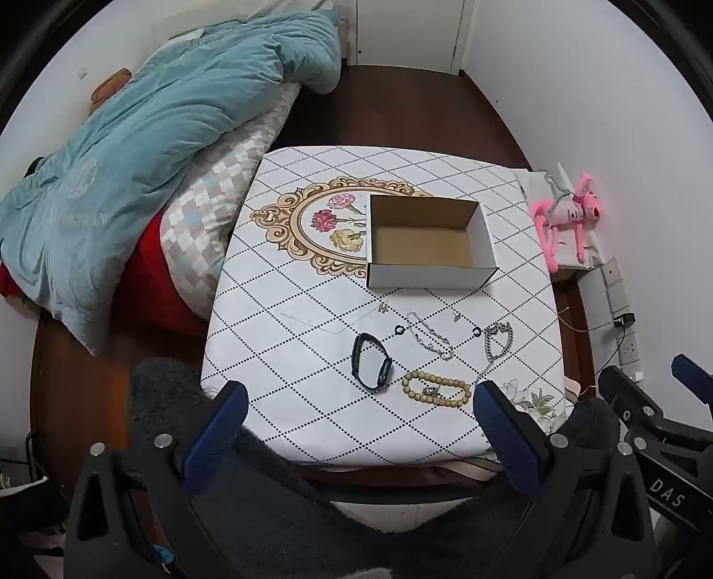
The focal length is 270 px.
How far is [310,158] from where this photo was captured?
50.5 centimetres

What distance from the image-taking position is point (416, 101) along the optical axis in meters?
1.37

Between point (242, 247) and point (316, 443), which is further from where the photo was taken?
point (242, 247)

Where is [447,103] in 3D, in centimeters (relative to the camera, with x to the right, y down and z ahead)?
(58.3, -131.3, 138.5)

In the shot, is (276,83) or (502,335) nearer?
(502,335)

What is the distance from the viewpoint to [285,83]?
67.3 centimetres

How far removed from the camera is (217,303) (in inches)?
15.16

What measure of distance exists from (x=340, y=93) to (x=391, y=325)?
5.695 ft

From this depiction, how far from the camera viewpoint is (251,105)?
1.556 feet

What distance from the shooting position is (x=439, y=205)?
39.1 cm

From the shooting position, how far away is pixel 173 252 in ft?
1.30

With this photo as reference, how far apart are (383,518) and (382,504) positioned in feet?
0.07

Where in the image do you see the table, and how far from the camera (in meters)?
(311, 427), 0.324 meters

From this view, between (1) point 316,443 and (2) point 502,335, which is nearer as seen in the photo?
(1) point 316,443

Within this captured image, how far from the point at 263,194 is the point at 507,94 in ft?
5.17

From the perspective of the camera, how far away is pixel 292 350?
0.36 m

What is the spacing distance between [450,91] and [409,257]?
1.91 metres

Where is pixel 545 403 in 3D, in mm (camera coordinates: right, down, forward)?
(289, 156, 331)
